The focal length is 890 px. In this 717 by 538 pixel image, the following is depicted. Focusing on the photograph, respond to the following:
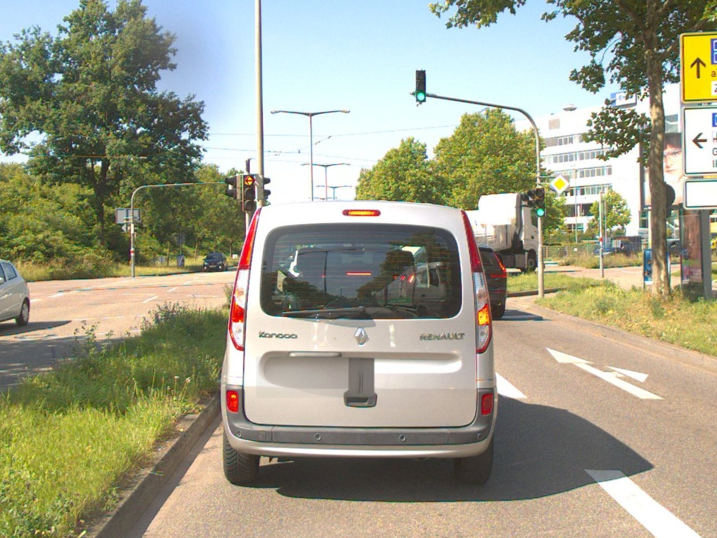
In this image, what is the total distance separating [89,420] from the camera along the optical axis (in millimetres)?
6168

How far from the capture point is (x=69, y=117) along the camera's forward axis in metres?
66.9

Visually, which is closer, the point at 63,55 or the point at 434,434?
the point at 434,434

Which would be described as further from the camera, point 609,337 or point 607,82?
point 607,82

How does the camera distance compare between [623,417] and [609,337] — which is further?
[609,337]

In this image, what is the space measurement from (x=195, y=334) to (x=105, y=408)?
554 cm

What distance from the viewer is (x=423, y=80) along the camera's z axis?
77.9 ft

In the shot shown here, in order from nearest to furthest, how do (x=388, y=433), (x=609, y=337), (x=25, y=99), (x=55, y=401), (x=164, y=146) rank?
1. (x=388, y=433)
2. (x=55, y=401)
3. (x=609, y=337)
4. (x=25, y=99)
5. (x=164, y=146)

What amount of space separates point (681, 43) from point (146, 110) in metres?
58.5

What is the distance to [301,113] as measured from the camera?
5954cm

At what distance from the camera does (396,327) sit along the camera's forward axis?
5.35 m

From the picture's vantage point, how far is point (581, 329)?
17404 mm

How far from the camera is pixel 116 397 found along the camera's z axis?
717cm

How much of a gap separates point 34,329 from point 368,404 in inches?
607

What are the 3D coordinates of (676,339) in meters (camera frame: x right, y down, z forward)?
(4.81, 1.02, 13.67)

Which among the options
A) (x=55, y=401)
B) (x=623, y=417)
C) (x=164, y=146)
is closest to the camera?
(x=55, y=401)

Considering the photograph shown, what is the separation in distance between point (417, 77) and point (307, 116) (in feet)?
120

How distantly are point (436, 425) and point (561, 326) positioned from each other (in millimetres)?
13372

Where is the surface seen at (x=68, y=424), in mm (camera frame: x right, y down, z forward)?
(-2015, 1027, 6185)

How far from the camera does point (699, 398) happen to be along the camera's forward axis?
9.40 meters

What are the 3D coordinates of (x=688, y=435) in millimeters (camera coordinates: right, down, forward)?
(2737, 1316, 7509)

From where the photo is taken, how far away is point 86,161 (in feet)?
230

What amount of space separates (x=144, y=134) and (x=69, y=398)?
6812 centimetres
